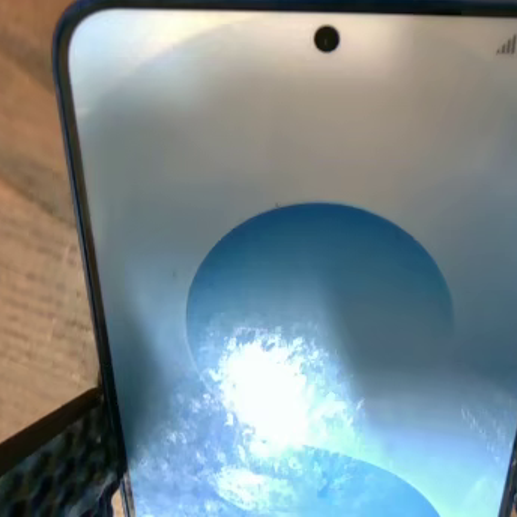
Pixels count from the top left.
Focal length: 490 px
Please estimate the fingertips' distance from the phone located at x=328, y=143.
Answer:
54 mm.
